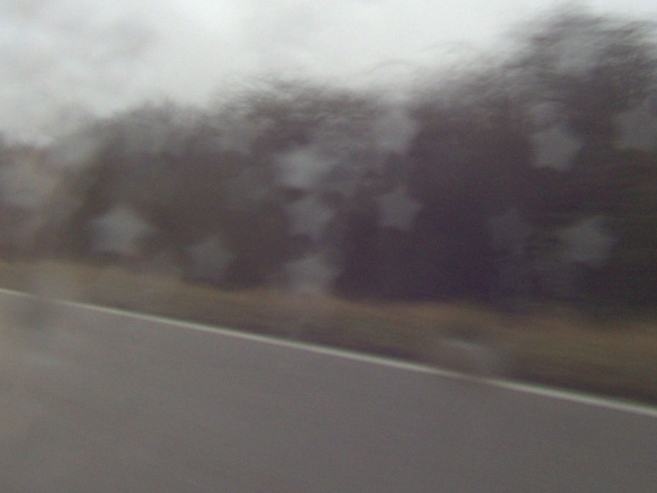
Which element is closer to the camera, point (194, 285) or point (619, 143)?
point (619, 143)

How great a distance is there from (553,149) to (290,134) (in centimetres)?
844

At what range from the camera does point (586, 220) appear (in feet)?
28.8

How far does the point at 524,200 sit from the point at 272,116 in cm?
832

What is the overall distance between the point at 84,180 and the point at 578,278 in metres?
15.6

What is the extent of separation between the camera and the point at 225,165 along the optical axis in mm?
16016

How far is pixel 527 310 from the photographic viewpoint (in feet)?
35.0

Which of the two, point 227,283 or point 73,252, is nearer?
point 227,283

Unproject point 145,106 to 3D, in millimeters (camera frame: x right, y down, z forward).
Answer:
(-6961, -5220, 26003)

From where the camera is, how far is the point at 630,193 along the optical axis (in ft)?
31.1

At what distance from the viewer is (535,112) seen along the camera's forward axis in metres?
11.3

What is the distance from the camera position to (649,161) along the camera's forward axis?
30.3 feet

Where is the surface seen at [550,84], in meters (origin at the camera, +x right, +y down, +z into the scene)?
(4.62, -3.27, 13.89)

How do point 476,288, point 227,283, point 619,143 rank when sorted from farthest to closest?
point 227,283 → point 476,288 → point 619,143

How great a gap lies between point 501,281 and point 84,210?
14166 mm

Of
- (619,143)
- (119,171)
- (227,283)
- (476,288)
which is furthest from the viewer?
(119,171)

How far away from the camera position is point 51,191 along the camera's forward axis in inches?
881

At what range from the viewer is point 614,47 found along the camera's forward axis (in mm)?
13518

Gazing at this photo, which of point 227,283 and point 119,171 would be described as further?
point 119,171

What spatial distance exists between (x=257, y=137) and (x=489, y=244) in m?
7.24

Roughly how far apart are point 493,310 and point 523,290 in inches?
46.3

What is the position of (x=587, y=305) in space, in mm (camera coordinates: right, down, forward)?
(3961, 878, 10426)

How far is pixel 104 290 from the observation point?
1169 centimetres
